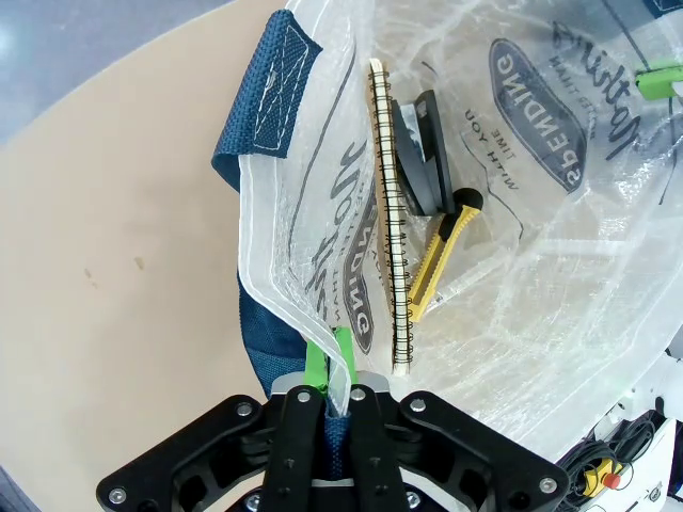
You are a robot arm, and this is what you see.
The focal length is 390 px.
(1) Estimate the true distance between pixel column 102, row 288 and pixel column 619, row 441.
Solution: About 42.3 inches.
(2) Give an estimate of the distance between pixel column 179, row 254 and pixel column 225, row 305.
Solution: About 2.6 inches.
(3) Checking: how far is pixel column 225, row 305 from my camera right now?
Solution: About 14.0 inches.
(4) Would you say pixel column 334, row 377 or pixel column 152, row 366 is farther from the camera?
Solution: Pixel column 152, row 366.
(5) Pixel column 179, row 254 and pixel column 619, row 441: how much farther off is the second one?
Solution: About 14.1 inches.
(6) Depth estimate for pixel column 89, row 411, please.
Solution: About 13.3 inches.
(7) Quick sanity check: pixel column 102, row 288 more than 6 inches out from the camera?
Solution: Yes.
